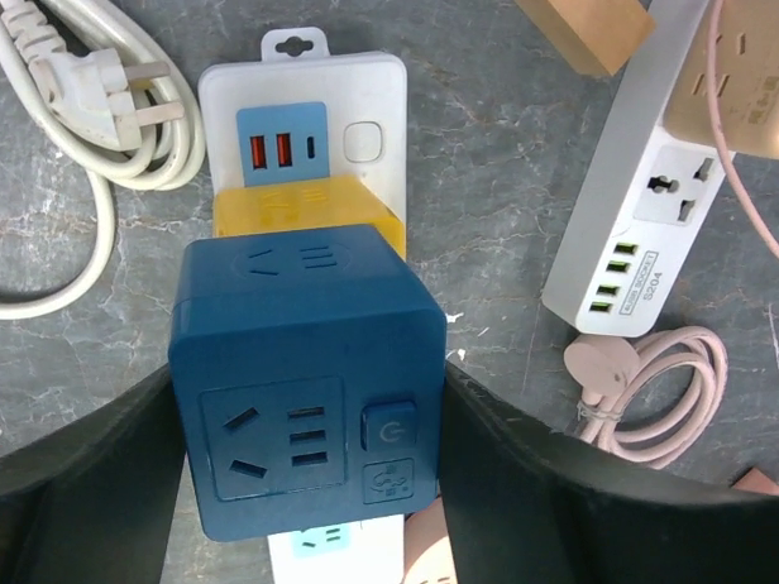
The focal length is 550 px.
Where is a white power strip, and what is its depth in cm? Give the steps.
Location: (654, 180)
Endpoints: (597, 148), (716, 192)
Size in pixels = √((716 − 597)² + (192 − 148)²) = 127 px
Real size ≈ 5.7 cm
Distance from the camera = focal length × real size ÷ size in pixels = 550 × 5.7 ÷ 127 = 24.7 cm
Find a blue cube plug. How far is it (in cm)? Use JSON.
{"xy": [311, 322], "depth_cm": 11.4}
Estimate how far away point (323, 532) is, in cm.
30.3
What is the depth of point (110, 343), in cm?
26.4
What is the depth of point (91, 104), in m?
0.185
